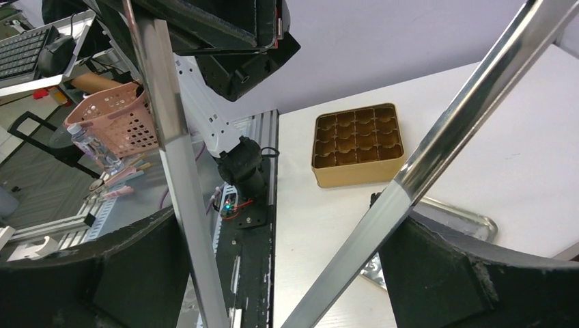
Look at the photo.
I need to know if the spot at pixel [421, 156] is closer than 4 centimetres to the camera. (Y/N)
N
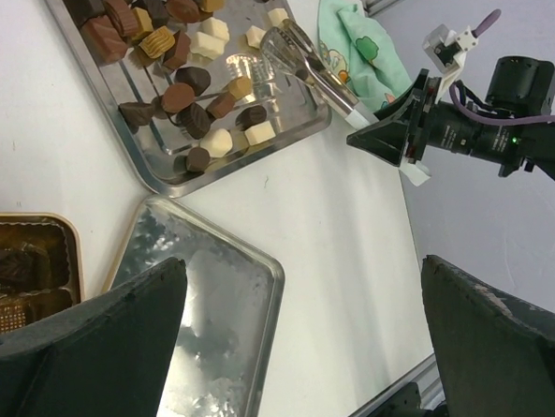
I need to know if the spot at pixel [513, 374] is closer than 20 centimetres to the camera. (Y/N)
Y
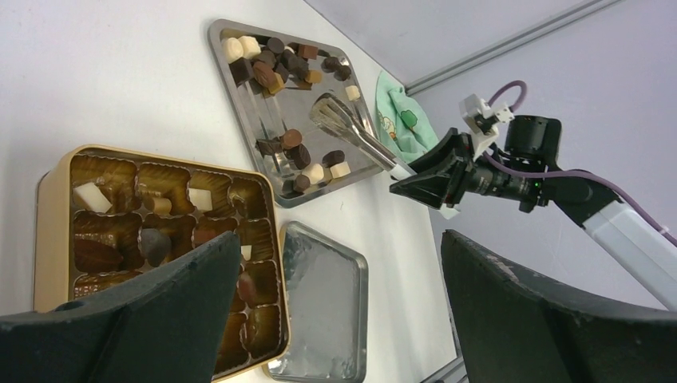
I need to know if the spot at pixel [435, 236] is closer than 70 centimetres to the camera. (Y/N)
N
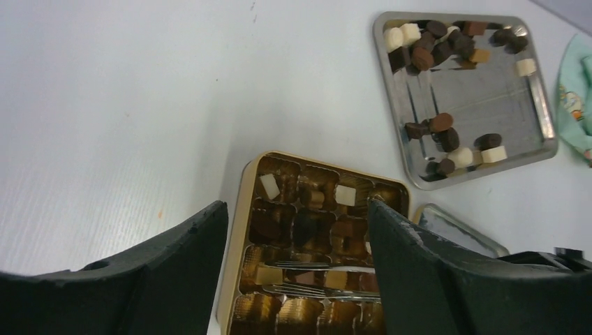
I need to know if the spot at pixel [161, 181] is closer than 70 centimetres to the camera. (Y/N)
Y
